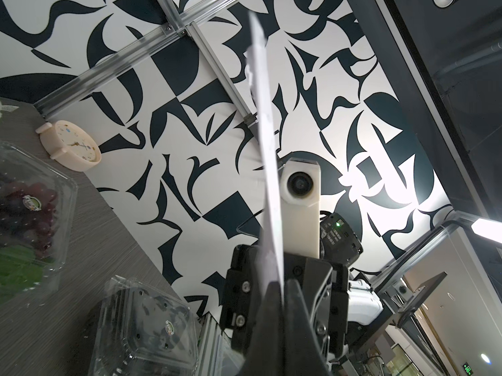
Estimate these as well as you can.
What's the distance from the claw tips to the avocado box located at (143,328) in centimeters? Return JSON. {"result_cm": 40.6}
